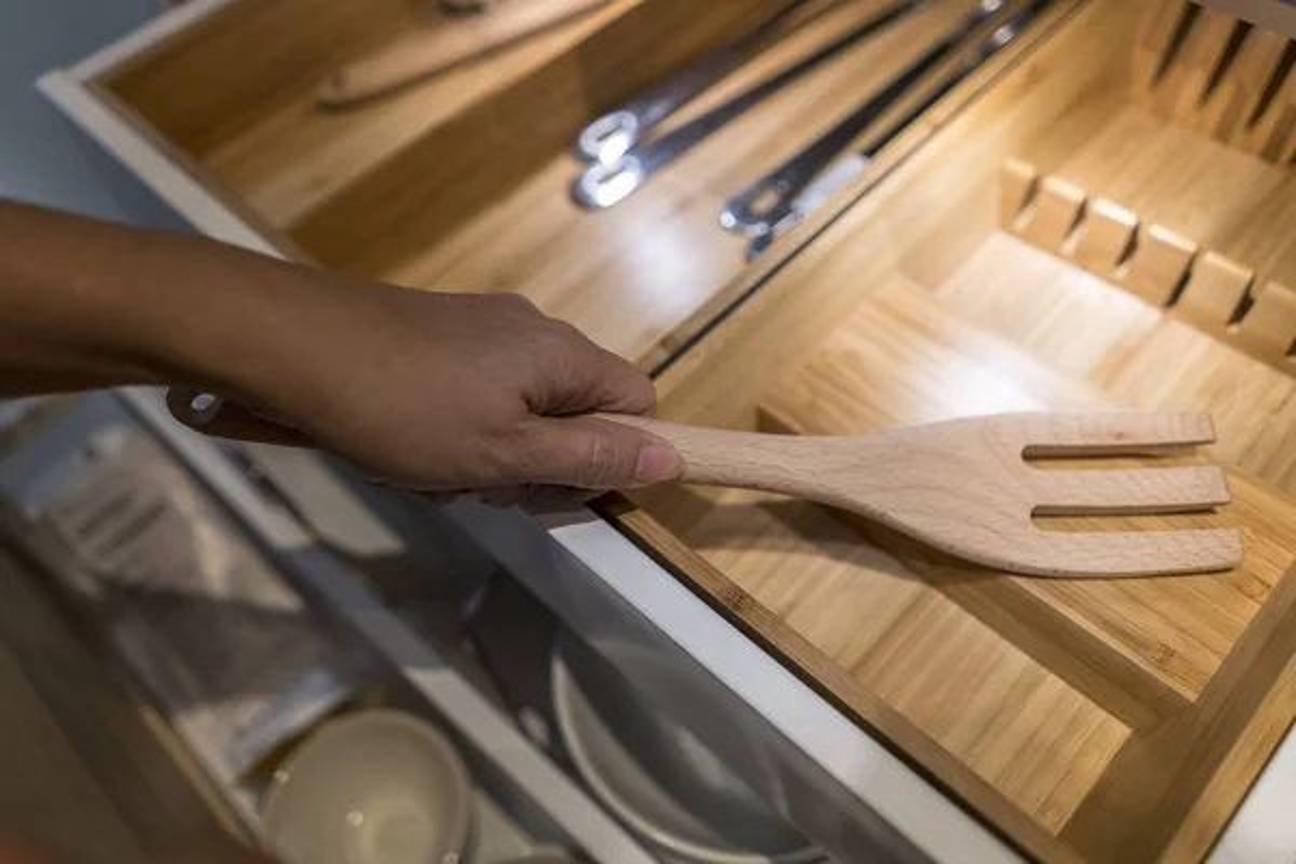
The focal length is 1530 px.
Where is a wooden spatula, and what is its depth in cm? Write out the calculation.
Location: (938, 484)
Edge pixels: (169, 398), (1223, 502)
Span in pixels = √((1223 - 169)² + (502 - 398)²) = 1059 px
Physical span ≈ 30.0 cm
Depth = focal length · physical span / span in pixels = 1530 · 30.0 / 1059 = 43.3 cm
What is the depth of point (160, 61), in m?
0.520
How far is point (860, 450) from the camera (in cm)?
43.5
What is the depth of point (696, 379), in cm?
46.6
